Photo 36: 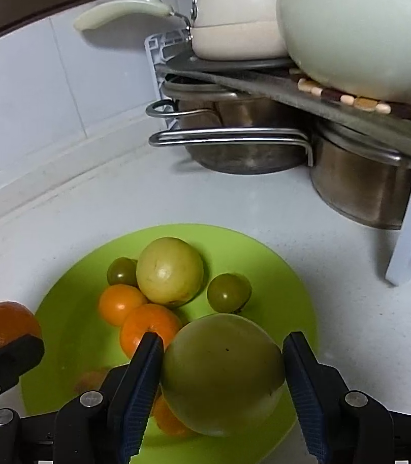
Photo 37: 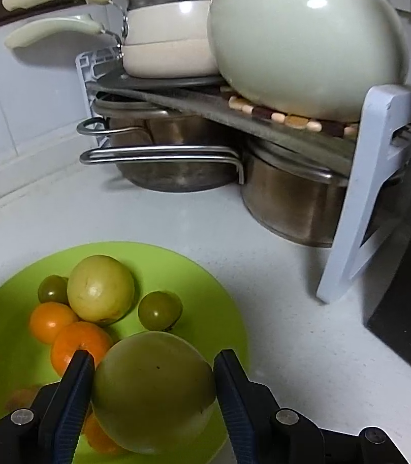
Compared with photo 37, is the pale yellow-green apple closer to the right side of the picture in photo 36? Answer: Yes.
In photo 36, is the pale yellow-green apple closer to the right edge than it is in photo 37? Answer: Yes.
